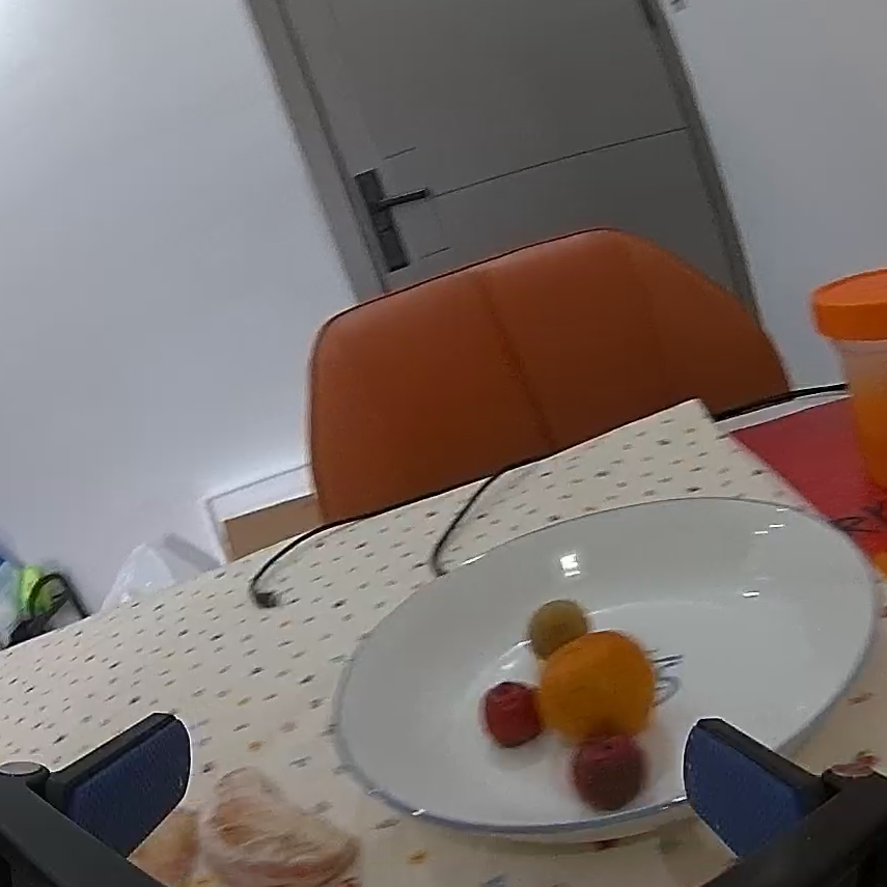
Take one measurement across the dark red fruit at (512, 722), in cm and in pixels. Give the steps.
True size ≈ 2.4 cm
Edge pixels: (505, 683), (516, 745)
Apparent size = sqrt((516 - 505)^2 + (745 - 683)^2) = 63 px
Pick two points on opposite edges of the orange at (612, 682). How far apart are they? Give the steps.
True size ≈ 4.1 cm
Edge pixels: (539, 695), (654, 676)
Apparent size = sqrt((654 - 539)^2 + (695 - 676)^2) = 117 px
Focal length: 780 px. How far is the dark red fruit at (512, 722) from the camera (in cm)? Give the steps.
Depth = focal length * true size / apparent size = 780 * 2.4 / 63 = 29.7 cm
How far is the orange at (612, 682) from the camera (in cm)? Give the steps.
Depth = focal length * true size / apparent size = 780 * 4.1 / 117 = 27.3 cm
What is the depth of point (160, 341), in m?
1.77
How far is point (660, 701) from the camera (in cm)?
28.4
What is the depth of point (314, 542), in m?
0.61
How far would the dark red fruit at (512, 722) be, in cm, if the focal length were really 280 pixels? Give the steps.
Depth = focal length * true size / apparent size = 280 * 2.4 / 63 = 10.7 cm
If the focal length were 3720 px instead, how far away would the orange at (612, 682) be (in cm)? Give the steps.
Depth = focal length * true size / apparent size = 3720 * 4.1 / 117 = 130.4 cm
